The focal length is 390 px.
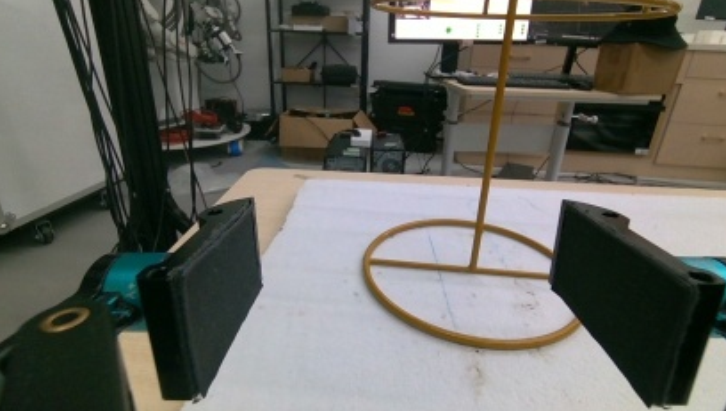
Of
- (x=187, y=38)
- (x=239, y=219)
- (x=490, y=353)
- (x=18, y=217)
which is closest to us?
(x=239, y=219)

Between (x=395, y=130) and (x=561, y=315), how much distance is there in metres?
2.726

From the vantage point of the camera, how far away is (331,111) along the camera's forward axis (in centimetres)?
291.8

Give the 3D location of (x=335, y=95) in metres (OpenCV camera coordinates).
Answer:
(-0.235, -0.938, 3.283)

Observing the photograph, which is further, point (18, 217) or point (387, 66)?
point (387, 66)

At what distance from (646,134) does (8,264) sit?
139.50 inches

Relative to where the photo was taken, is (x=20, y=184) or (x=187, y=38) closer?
(x=20, y=184)

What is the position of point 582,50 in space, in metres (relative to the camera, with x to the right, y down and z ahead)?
(1.299, -0.916, 2.244)

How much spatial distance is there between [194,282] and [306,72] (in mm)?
3194

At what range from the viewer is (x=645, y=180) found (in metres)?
2.621

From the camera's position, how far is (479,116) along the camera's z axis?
2.559 m

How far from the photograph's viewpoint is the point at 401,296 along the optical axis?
0.272 m

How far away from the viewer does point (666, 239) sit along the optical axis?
365 mm

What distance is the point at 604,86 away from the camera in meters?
1.539

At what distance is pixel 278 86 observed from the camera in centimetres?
331.5

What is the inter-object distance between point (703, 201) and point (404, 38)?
56.47 inches

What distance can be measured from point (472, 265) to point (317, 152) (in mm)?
2484

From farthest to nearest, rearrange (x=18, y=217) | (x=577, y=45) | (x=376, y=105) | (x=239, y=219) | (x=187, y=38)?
(x=376, y=105), (x=187, y=38), (x=577, y=45), (x=18, y=217), (x=239, y=219)

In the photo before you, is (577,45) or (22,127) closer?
(22,127)

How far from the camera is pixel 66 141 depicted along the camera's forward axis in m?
1.786

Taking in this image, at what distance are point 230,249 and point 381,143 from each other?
182.2cm

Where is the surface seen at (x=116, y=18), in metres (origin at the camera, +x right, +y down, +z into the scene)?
(-0.642, -0.487, 1.004)

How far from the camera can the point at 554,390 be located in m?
0.199
